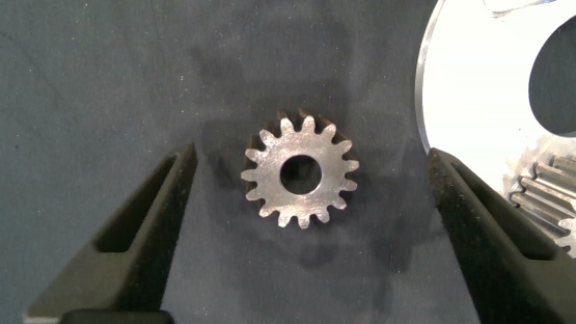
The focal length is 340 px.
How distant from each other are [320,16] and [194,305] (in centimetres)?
14.2

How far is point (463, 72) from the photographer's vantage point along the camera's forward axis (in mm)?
135

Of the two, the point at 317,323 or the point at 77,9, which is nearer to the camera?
the point at 77,9

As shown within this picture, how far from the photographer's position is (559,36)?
0.455 feet

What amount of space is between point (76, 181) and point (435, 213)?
0.160 metres

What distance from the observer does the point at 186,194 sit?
11.8 centimetres

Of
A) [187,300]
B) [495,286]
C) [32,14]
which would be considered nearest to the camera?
[495,286]

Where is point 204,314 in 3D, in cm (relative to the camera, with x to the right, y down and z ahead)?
(-4.1, 7.5, 16.4)

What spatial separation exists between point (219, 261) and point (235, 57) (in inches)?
3.59

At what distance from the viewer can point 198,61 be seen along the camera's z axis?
0.429 ft

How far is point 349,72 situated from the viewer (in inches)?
5.38

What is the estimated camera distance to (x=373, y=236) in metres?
0.159

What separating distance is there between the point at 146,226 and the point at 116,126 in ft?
0.226

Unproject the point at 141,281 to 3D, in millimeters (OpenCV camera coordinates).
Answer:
(-33, 27, 75)

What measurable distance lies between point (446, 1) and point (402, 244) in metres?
0.106

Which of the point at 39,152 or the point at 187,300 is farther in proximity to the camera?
the point at 187,300

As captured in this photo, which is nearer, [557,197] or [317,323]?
[557,197]

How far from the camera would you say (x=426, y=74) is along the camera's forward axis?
0.443 feet

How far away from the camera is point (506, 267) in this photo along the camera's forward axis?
0.079m

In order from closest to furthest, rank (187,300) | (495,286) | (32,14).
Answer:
(495,286) < (32,14) < (187,300)

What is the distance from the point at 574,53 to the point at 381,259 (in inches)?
4.74

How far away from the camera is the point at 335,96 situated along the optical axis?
139mm

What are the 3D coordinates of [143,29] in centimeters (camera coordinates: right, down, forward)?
(-5.4, -5.0, 12.6)
